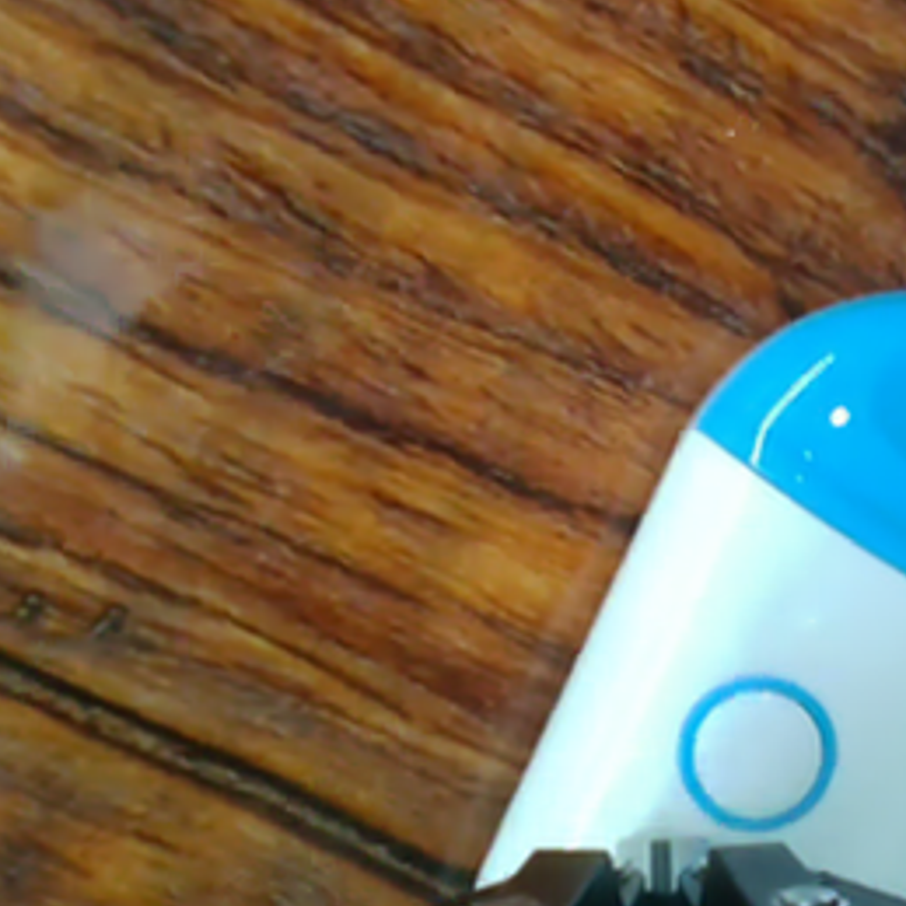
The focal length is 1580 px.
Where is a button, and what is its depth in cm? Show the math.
Pixel: (760, 729)
Endpoints: (680, 753), (834, 753)
Apparent size = 834 - 680 = 154 px
Physical size: about 2.6 cm
Depth = focal length * physical size / apparent size = 1580 * 2.6 / 154 = 26.7 cm
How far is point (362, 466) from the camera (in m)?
0.268
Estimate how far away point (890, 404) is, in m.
0.266
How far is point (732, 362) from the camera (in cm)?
28.1
